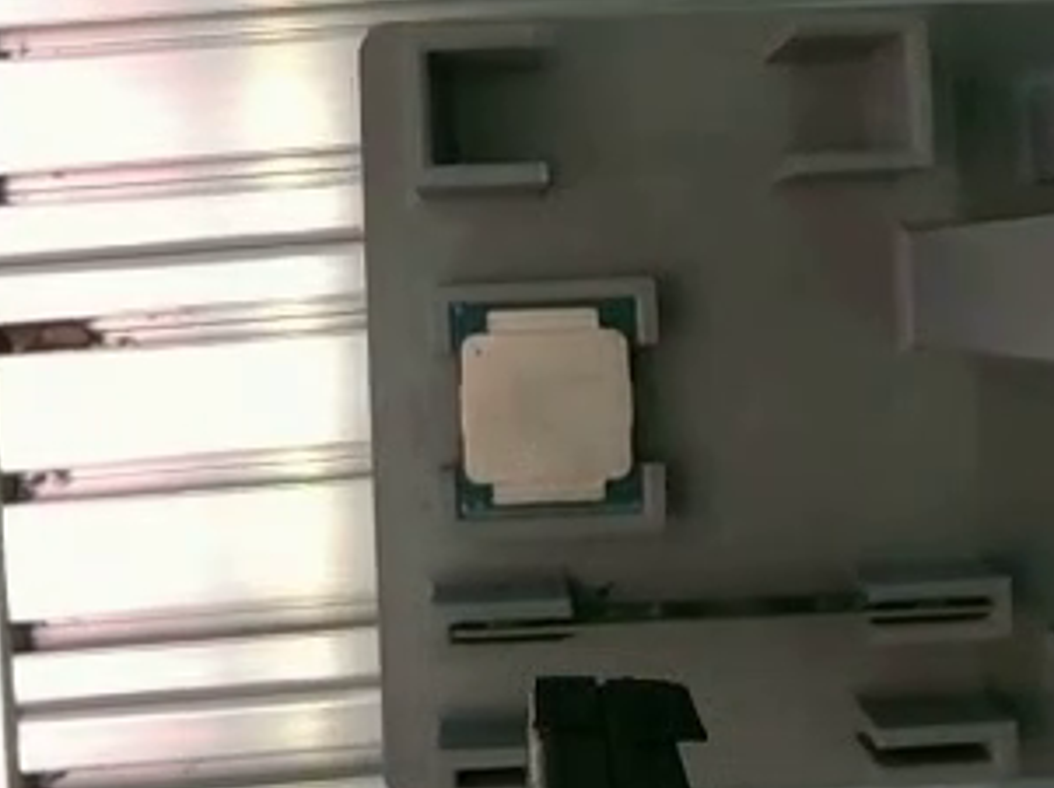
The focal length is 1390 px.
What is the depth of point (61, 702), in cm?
36.8
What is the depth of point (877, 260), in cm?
37.0
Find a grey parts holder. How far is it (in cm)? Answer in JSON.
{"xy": [782, 408], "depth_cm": 36.8}
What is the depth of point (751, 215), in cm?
36.9
